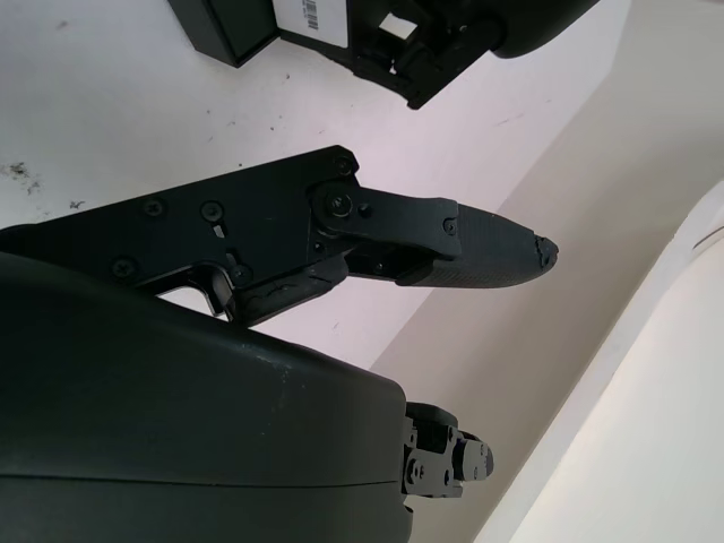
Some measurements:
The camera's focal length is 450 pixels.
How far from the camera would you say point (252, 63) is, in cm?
I'd say 25.0 cm.
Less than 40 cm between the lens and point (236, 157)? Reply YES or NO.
YES
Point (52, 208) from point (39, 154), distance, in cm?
2.7 cm or so.
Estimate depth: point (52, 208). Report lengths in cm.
Depth: 21.1 cm.
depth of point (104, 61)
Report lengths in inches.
The depth is 7.8 in.
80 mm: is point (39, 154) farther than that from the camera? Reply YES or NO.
YES
